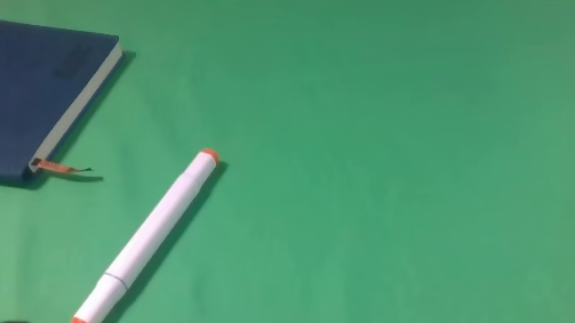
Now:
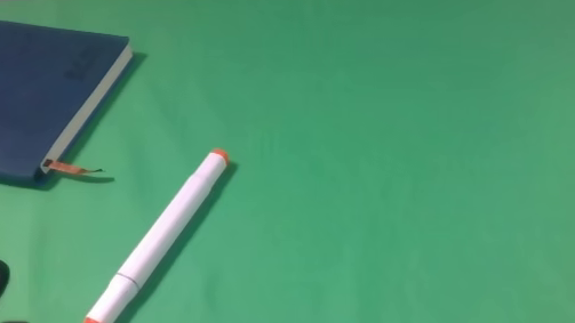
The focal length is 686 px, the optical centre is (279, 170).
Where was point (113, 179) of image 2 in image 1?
[102, 178]
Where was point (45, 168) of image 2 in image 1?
[33, 167]
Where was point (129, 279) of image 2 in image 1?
[117, 278]
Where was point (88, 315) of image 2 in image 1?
[76, 315]
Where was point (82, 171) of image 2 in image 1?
[71, 170]
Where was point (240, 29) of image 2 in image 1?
[230, 28]
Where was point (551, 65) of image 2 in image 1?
[539, 66]
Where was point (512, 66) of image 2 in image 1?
[501, 67]
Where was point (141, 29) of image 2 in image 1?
[129, 27]
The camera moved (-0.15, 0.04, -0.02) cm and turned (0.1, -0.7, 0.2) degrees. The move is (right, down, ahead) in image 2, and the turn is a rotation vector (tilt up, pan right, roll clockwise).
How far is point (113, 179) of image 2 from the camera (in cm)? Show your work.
Match in image 1: (102, 178)
Lens distortion: small
Corrected for the turn = (102, 178) rotated by (-0.1, 0.7, -0.2) degrees = (111, 180)
Shift in x = 111 - 113 = -2 px, too small to triangulate
Depth by eye ≈ 49.8 cm
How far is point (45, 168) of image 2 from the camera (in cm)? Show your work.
Match in image 1: (33, 167)
Lens distortion: small
Corrected for the turn = (33, 167) rotated by (-0.1, 0.7, -0.2) degrees = (42, 169)
Shift in x = 42 - 45 = -3 px, too small to triangulate
Depth by eye ≈ 50.1 cm
